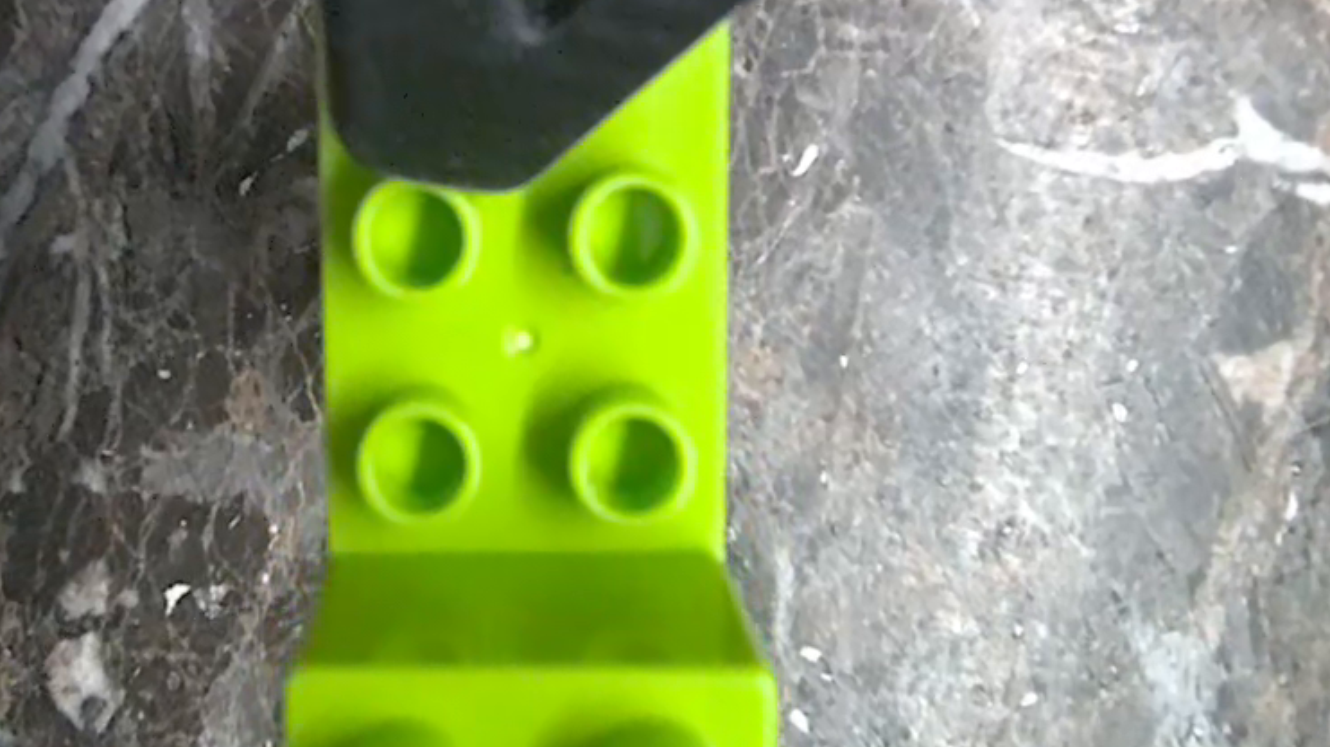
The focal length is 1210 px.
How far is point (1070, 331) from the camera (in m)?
0.224
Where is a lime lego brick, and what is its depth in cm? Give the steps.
Location: (526, 710)
Edge pixels: (321, 608), (739, 605)
Apparent size = √((739 - 321)² + (608 - 605)²) = 418 px
True size ≈ 2.9 cm
Depth = focal length · true size / apparent size = 1210 · 2.9 / 418 = 8.4 cm
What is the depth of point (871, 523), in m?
0.224
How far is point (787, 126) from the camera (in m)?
0.221
